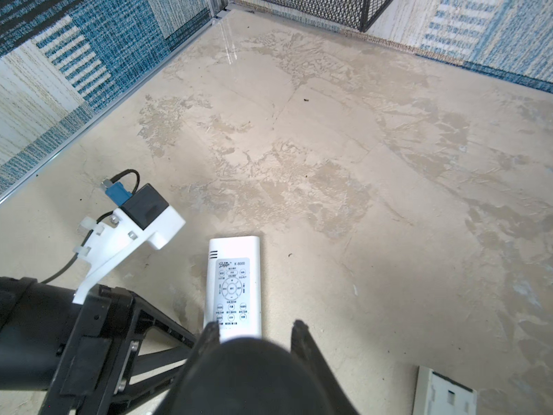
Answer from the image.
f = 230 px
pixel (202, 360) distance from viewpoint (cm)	7.1
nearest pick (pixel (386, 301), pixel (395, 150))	pixel (386, 301)
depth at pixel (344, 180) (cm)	28.5
